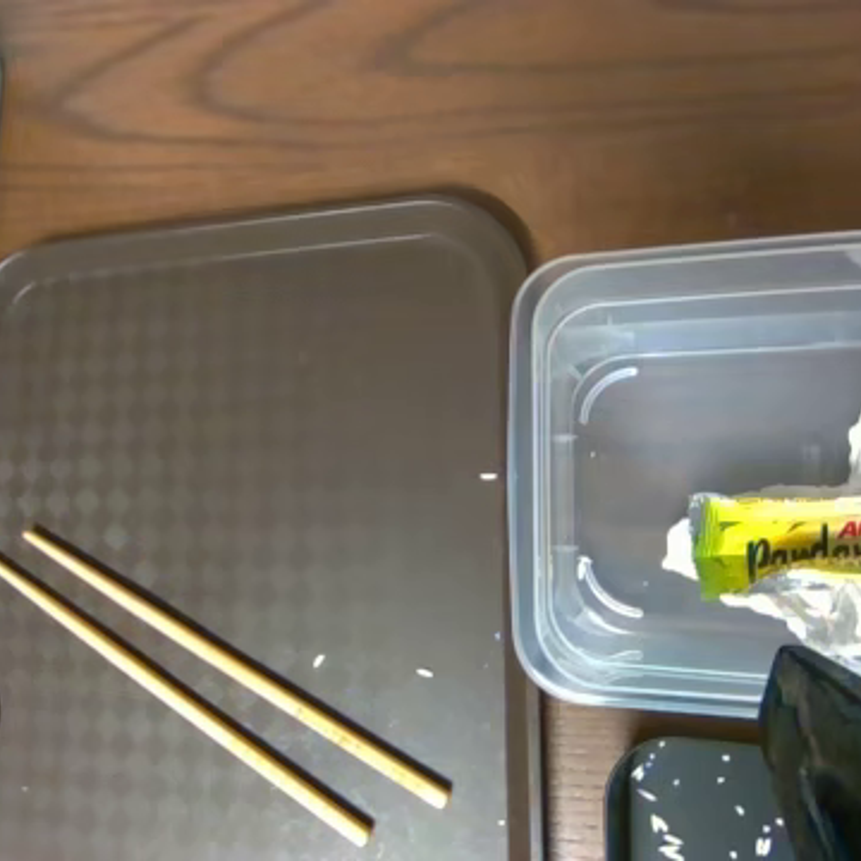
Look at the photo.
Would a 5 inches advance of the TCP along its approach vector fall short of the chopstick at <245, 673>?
Yes.

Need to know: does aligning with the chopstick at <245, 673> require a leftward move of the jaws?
Yes.

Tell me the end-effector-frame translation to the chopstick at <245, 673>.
2.2 inches to the left, 6.9 inches down, 7.9 inches forward.

